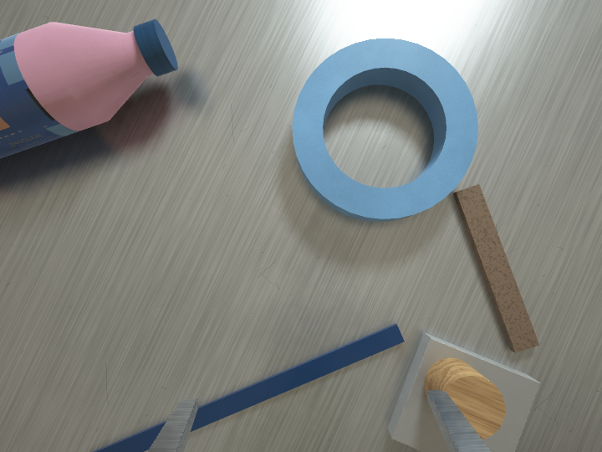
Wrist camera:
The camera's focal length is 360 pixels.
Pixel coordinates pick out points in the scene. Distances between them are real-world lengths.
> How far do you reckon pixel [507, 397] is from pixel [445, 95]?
0.189 metres
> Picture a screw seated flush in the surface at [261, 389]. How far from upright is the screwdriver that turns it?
0°
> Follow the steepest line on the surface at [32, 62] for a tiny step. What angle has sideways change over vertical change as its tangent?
82°
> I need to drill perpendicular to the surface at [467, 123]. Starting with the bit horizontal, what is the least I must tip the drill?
90°
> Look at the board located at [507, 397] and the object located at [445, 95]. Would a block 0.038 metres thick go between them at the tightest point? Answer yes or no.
yes
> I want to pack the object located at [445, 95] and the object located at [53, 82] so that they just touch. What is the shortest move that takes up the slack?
0.080 metres
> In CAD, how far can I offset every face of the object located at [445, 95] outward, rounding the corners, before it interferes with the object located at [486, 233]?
0.005 metres
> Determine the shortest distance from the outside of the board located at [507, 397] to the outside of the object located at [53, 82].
0.233 metres
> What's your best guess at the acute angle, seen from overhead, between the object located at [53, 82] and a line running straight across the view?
18°
